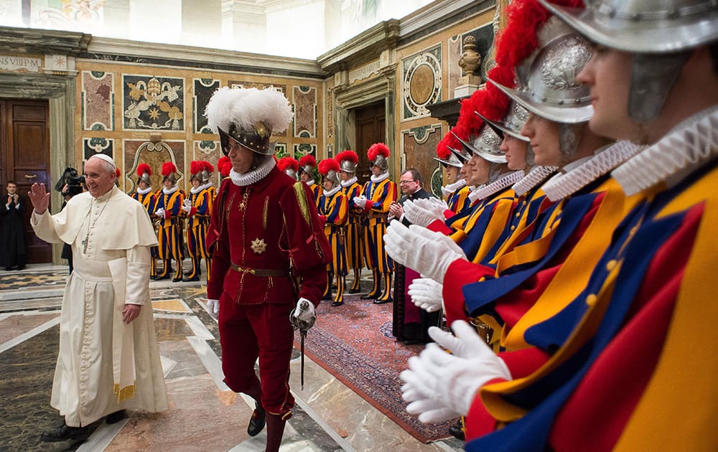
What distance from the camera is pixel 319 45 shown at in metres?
13.2

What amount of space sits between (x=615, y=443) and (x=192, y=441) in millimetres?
2953

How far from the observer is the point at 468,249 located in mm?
2303

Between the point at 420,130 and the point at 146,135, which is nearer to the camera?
the point at 420,130

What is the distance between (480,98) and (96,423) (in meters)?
3.23

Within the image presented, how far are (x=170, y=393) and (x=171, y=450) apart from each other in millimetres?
949

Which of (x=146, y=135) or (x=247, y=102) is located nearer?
(x=247, y=102)

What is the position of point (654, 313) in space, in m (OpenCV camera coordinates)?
(0.43, 0.13, 0.72)

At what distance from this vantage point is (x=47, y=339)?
537 centimetres

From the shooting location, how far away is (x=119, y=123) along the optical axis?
11453 millimetres

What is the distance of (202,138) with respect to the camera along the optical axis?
12195 millimetres

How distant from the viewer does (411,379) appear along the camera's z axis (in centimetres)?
108

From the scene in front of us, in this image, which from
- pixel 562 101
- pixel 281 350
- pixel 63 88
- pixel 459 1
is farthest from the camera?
pixel 63 88

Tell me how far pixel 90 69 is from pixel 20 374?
887cm

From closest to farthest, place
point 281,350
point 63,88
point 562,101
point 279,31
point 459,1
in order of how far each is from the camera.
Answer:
point 562,101 < point 281,350 < point 459,1 < point 63,88 < point 279,31

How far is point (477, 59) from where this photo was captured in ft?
25.5

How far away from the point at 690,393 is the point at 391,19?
9966 millimetres

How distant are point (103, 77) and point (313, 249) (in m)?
10.6

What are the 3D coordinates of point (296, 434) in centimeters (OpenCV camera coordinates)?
(-40, 133, 318)

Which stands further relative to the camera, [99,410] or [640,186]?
[99,410]

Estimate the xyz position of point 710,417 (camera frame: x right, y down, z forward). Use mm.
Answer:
(474, 259, 671)

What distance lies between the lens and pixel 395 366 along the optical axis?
450 cm

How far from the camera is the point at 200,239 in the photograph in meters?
9.27
